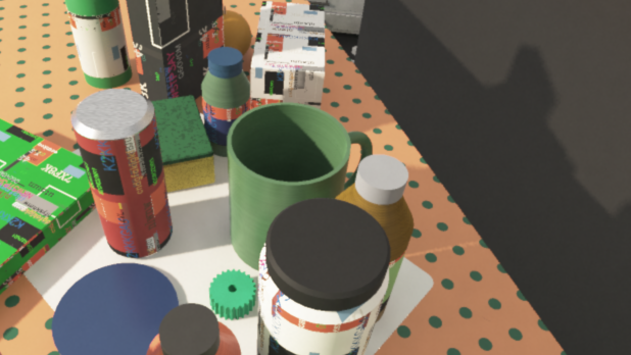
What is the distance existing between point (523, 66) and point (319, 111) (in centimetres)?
57.7

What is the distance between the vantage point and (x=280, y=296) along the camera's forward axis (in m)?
0.257

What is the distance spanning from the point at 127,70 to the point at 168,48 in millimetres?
109

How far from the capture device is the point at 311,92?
53.5 centimetres

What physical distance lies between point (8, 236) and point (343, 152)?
0.262 m

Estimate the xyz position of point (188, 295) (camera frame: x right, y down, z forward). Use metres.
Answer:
(-0.097, 0.090, 0.399)

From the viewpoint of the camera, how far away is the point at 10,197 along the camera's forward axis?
417 mm

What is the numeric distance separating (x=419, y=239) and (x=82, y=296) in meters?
0.277

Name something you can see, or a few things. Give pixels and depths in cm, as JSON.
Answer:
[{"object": "coaster", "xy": [111, 317], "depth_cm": 37.5}]

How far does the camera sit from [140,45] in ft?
1.616

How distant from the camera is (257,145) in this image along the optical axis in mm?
423

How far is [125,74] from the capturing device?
57.1cm

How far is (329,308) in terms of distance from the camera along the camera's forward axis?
24.6 centimetres

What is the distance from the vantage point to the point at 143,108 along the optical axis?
34.1 cm

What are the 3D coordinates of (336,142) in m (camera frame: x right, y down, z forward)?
(0.016, -0.027, 0.403)
